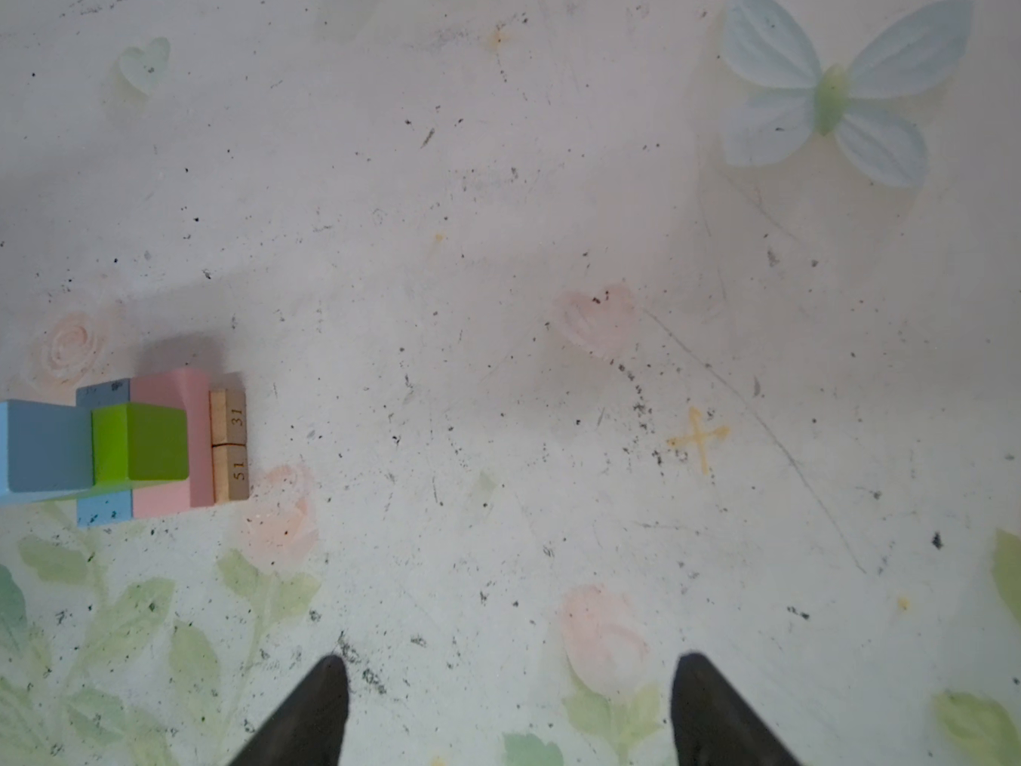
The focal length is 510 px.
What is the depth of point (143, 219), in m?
0.28
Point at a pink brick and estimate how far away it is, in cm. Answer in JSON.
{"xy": [175, 388], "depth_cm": 22.8}
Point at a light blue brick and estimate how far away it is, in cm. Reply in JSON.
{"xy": [99, 510], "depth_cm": 22.6}
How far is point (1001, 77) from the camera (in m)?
0.22
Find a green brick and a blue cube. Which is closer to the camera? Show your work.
Green brick: pixel (140, 435), depth ≈ 20.1 cm
Blue cube: pixel (14, 450), depth ≈ 16.9 cm
Compare the depths: 16.9 < 20.1
Closer: blue cube
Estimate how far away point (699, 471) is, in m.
0.22
